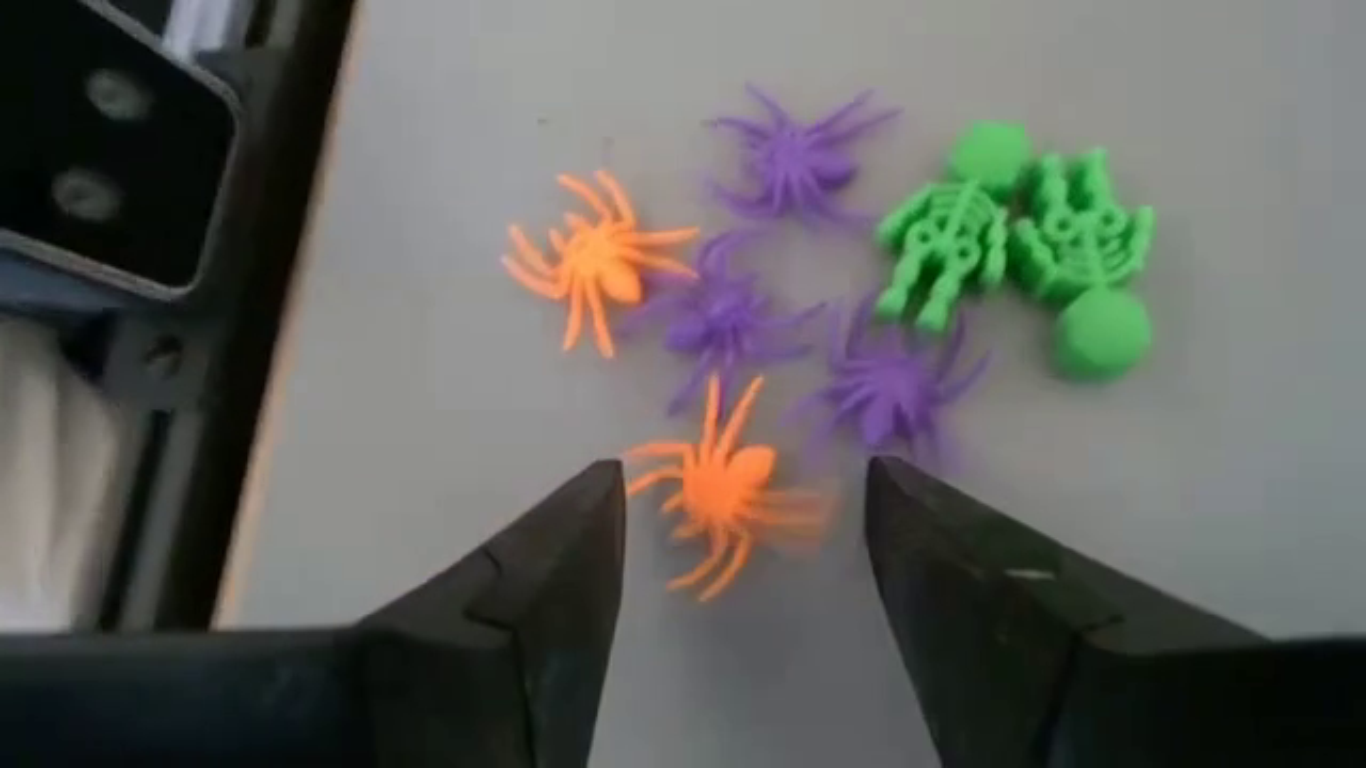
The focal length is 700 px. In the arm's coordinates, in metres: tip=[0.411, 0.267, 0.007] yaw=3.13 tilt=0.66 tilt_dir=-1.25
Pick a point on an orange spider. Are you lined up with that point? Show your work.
Orange spider: pixel (726, 496)
Going straight down, the gripper lands at: (761, 504)
Gap right in the image ≈ -0.005 m
Gap up in the image ≈ 0.002 m
Image right, in the arm's axes = (cos(yaw), sin(yaw)) = (cos(3.13), sin(3.13)) = (-1.000, 0.012)
Image up, in the arm's axes = (-sin(yaw), cos(yaw)) = (-0.012, -1.000)
Move = gap right × image right + gap up × image up = -0.005 × (-1.000, 0.012) + 0.002 × (-0.012, -1.000) = (0.005, -0.002) m
Goal = tip + move = (0.411, 0.267) + (0.005, -0.002) = (0.416, 0.265) m
Length of the move = √(0.005² + (-0.002)²) = 0.005 m
Lined up (within 0.02 m)? 0.005 < 0.02, so yes
